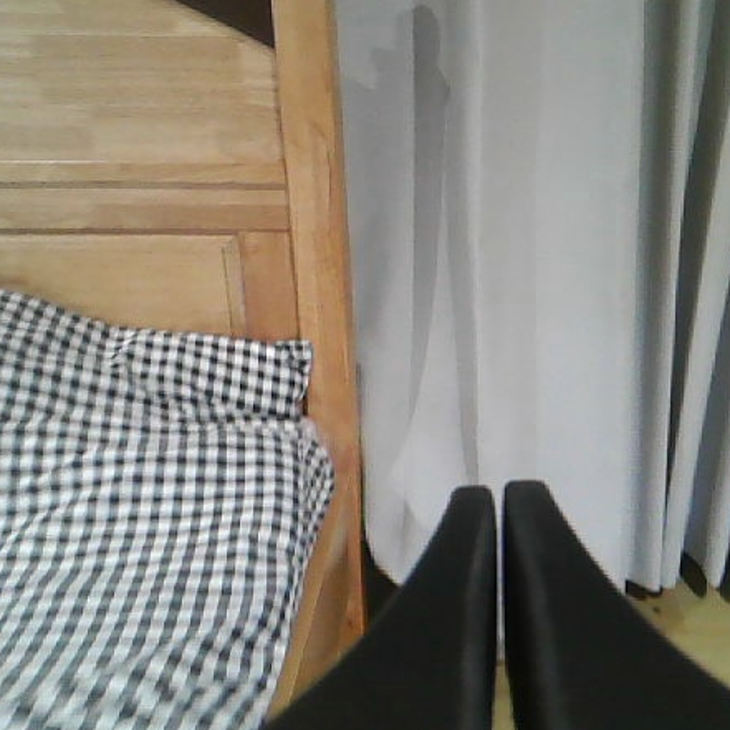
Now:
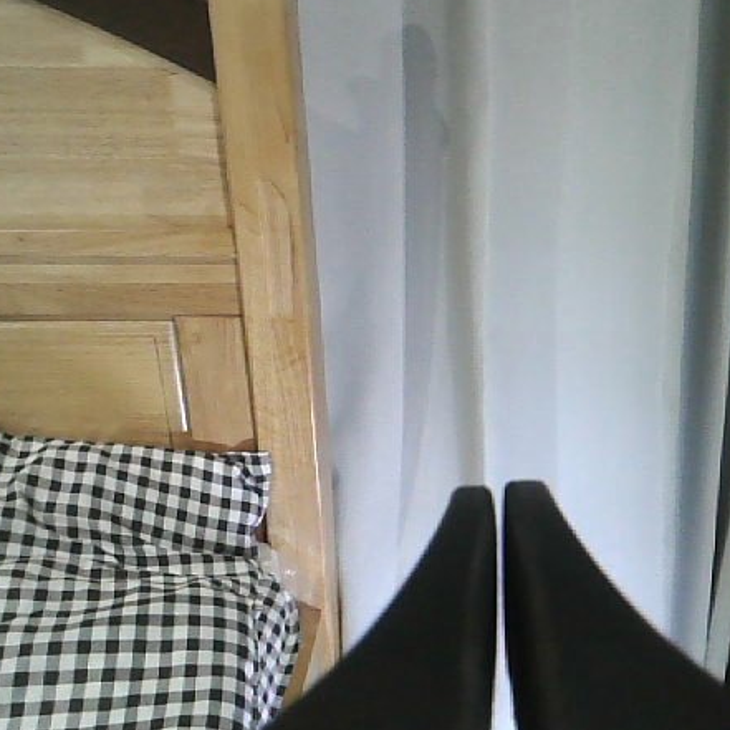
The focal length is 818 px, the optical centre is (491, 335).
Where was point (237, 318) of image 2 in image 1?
[286, 233]
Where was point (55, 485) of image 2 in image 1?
[147, 361]
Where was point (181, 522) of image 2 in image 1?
[242, 392]
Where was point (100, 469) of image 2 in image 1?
[180, 350]
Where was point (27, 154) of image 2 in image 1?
[129, 103]
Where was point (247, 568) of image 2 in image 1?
[294, 427]
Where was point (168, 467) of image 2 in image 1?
[231, 351]
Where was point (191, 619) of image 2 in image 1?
[258, 448]
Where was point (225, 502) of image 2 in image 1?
[276, 379]
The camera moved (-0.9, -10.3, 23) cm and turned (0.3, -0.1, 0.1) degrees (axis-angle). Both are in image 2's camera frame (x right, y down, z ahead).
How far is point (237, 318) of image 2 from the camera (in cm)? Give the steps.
Match in image 1: (286, 233)
Lens distortion: small
Without the rotation = (286, 233) rotated by (-0.3, 0.1, -0.1) degrees = (287, 238)
Disparity in y = 238 − 318 = -80 px
Pixels from centre = 238 − 335 = -97 px
Depth = (focal length × move down − pixels from centre × move ahead) ÷ disparity = (818 × (-10.3) − (-97) × 23) ÷ (-80) = (-8425.4 − (-2231)) ÷ (-80) = -6194.4 ÷ (-80) = 77.4 cm
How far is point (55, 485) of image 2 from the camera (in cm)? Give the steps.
Match in image 1: (147, 361)
Lens distortion: small
Without the rotation = (147, 361) rotated by (-0.3, 0.1, -0.1) degrees = (149, 366)
Disparity in y = 366 − 485 = -119 px
Pixels from centre = 366 − 335 = 31 px
Depth = (focal length × move down − pixels from centre × move ahead) ÷ disparity = (818 × (-10.3) − 31 × 23) ÷ (-119) = (-8425.4 − 713) ÷ (-119) = -9138.4 ÷ (-119) = 76.8 cm
